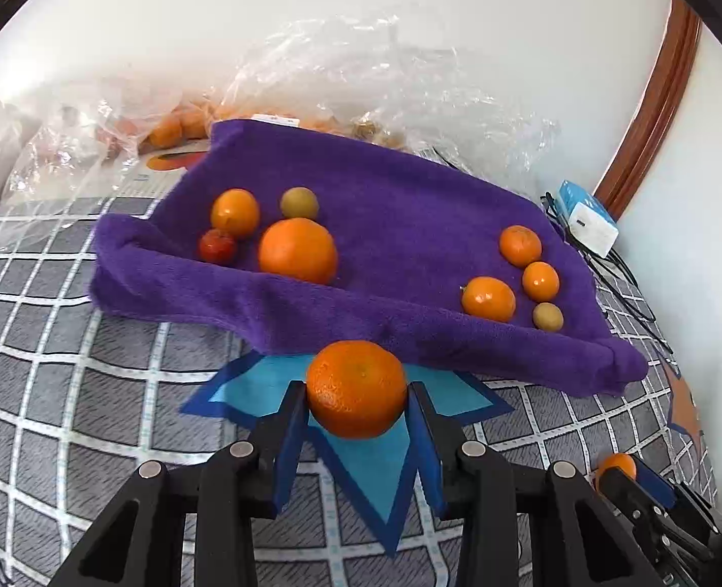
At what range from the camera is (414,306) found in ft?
0.48

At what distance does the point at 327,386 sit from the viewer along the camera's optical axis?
0.10 meters

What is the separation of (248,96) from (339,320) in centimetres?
30.5

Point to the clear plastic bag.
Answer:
[310,90]

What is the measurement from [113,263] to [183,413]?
83 mm

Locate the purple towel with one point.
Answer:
[412, 201]

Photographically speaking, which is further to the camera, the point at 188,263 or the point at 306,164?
the point at 306,164

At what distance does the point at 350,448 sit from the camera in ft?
0.42

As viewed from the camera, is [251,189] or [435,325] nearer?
[435,325]

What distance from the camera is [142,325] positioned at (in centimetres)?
13.7

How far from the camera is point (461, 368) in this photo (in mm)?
169

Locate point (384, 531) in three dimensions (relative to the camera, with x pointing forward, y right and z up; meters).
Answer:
(0.103, 0.010, -0.099)

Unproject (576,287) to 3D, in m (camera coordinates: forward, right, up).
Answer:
(0.234, 0.194, 0.008)

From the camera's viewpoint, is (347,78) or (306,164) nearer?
(306,164)

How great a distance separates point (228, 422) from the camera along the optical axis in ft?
0.39

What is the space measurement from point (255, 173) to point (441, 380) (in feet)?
0.69

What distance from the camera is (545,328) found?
0.664 feet

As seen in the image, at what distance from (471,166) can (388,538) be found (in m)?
0.36

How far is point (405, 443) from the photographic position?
0.14m

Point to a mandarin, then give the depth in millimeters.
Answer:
[355,390], 105 millimeters
